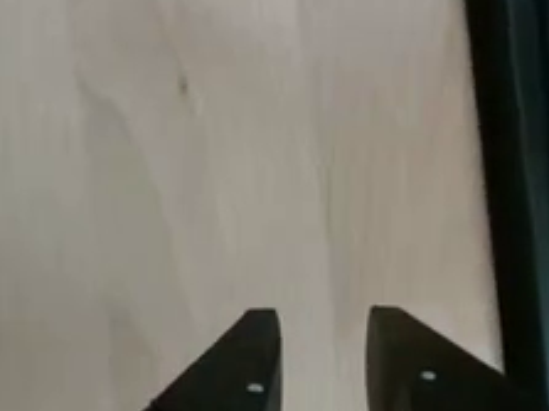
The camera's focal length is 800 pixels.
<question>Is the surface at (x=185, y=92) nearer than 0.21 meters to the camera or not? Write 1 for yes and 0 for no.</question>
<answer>1</answer>
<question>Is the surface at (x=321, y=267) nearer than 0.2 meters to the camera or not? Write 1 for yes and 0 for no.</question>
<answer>1</answer>
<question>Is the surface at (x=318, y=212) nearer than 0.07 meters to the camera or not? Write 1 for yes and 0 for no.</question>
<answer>0</answer>
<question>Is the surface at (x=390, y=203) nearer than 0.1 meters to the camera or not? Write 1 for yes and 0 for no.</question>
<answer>0</answer>
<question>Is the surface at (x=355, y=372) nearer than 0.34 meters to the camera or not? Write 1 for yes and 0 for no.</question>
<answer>1</answer>
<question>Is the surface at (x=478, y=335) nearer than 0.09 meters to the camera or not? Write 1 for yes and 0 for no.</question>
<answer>0</answer>
